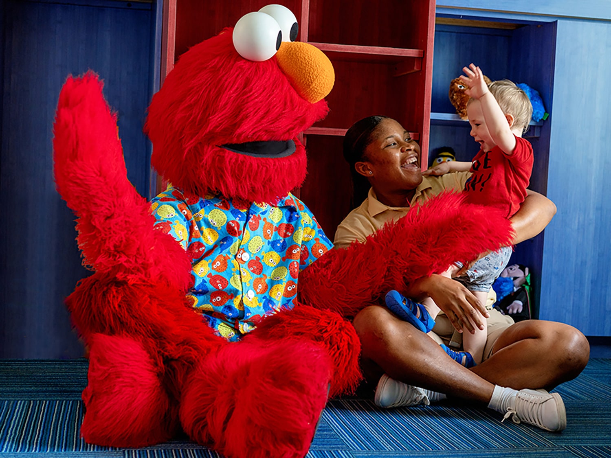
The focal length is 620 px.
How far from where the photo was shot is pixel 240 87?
130cm

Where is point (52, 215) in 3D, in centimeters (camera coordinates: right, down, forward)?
(-92, -5, 227)

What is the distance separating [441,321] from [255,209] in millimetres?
682

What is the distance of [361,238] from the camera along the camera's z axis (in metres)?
1.69

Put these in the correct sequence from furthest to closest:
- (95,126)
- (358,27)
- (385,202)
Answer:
1. (358,27)
2. (385,202)
3. (95,126)

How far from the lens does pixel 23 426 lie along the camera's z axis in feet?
4.23

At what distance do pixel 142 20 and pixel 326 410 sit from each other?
61.5 inches

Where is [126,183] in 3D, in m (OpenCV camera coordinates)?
(-0.34, -0.09, 1.19)

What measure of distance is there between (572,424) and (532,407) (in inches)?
5.6

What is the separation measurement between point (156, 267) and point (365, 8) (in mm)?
1380

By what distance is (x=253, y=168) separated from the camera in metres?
1.32

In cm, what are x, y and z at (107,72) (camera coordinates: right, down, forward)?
(-72, -57, 227)

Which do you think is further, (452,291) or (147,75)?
(147,75)

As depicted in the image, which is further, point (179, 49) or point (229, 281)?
point (179, 49)

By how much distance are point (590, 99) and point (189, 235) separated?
5.38 ft

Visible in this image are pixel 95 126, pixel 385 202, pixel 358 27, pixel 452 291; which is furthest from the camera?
pixel 358 27

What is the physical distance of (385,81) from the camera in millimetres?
2238

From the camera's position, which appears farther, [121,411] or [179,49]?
[179,49]

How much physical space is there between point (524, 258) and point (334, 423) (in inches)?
50.2

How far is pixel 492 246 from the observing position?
139 centimetres

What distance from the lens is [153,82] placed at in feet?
7.11

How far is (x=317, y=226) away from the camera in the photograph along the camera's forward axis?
1.51 metres

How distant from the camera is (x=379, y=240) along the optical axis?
57.2 inches
